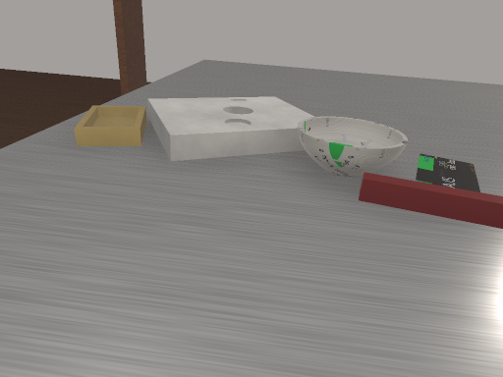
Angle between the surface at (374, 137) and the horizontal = 62 deg
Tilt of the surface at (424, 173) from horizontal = 0 deg
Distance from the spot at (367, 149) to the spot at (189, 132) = 0.16 metres
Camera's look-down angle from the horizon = 26 deg
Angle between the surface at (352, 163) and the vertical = 34 deg
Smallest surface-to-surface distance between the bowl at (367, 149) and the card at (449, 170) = 0.03 metres
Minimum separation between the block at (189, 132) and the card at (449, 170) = 0.09 metres
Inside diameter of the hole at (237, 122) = 0.03 metres
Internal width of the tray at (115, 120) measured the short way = 0.05 metres
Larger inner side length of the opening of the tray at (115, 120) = 0.08 metres
